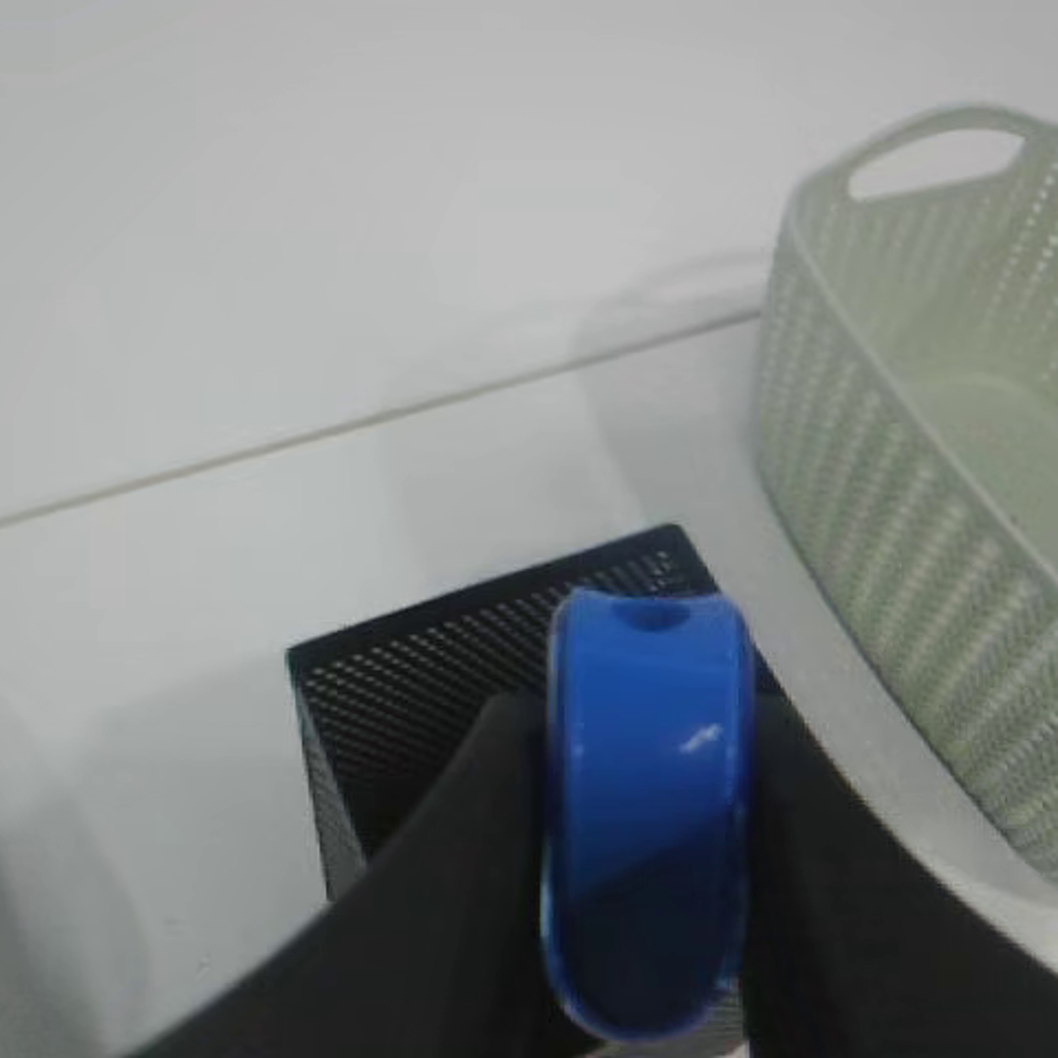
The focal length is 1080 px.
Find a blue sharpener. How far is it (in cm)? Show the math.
Pixel: (646, 838)
Edge pixels: (546, 819), (749, 828)
Size in pixels = sqrt((749 - 546)^2 + (828 - 819)^2) = 203 px
Real size ≈ 1.8 cm
Distance from the camera = focal length * real size / size in pixels = 1080 * 1.8 / 203 = 9.6 cm
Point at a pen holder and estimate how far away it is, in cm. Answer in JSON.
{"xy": [433, 686], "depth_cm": 19.7}
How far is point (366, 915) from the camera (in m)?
0.077
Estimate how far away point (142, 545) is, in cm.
29.7
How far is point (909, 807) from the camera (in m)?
0.290
